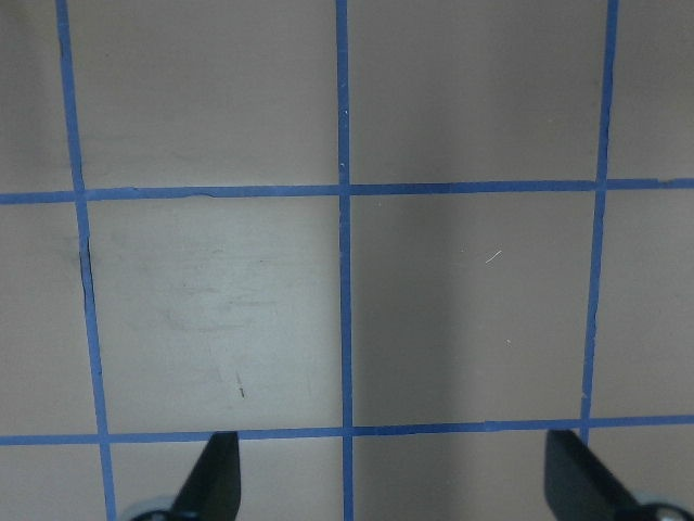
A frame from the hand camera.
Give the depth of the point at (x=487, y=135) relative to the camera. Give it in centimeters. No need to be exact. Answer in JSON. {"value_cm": 46}
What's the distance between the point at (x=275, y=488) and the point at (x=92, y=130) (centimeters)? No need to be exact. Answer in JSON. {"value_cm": 39}
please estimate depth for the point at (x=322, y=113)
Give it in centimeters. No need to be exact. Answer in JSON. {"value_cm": 45}
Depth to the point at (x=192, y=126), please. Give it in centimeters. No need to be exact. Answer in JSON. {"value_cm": 45}
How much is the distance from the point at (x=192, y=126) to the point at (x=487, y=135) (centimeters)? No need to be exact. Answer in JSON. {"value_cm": 27}
